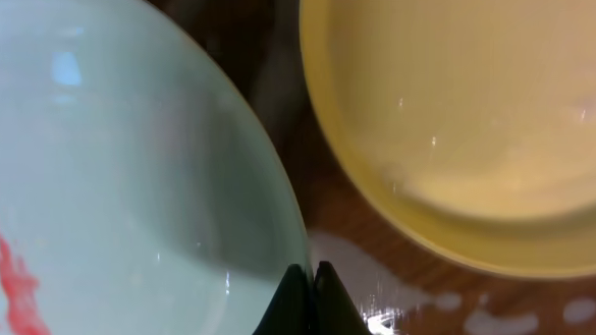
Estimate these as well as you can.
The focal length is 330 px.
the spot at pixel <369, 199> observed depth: 13.5 cm
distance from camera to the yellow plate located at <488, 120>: 13.2 cm
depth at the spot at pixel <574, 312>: 14.5 cm
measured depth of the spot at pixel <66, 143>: 13.2 cm
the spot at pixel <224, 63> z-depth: 13.3 cm
